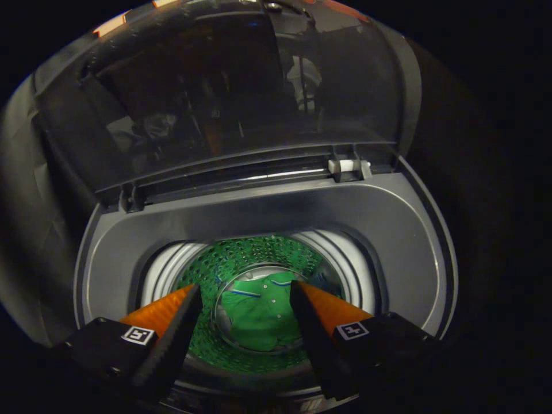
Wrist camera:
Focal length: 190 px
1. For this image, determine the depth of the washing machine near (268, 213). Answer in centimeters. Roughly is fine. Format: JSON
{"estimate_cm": 18}
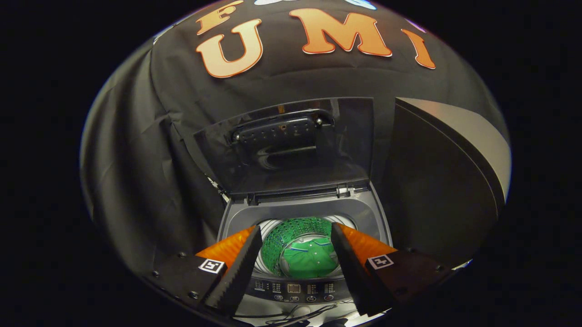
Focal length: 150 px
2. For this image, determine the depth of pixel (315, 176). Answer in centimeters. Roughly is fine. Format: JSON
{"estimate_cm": 31}
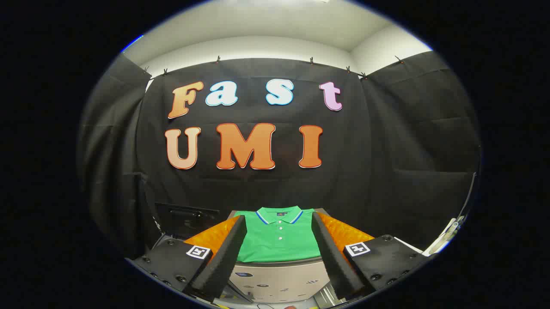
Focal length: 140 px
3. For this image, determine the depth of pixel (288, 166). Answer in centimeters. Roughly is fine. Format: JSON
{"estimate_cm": 93}
